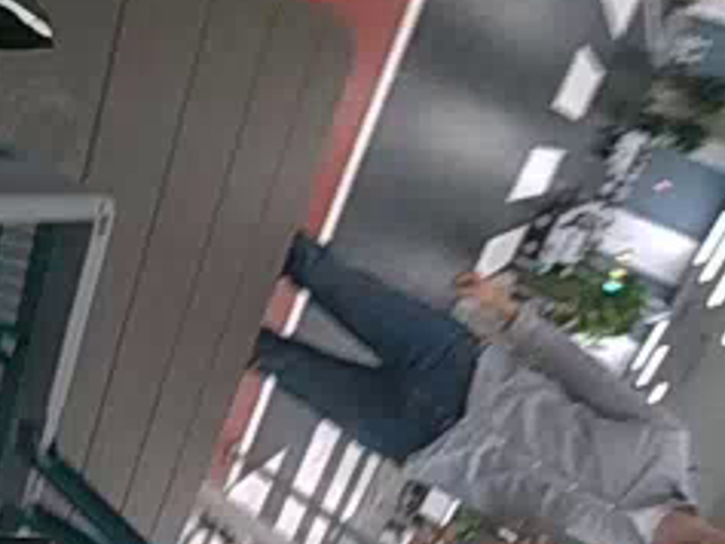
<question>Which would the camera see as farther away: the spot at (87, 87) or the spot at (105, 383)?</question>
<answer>The spot at (105, 383).</answer>
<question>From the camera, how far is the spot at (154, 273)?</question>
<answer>59.8 cm.</answer>
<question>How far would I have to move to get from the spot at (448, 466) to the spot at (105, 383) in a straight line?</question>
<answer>95.0 cm.</answer>
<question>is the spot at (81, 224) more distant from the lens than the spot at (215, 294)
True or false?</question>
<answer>False.</answer>
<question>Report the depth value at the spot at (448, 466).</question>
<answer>140.3 cm.</answer>
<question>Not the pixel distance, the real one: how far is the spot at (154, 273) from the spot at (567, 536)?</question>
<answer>96.6 cm.</answer>
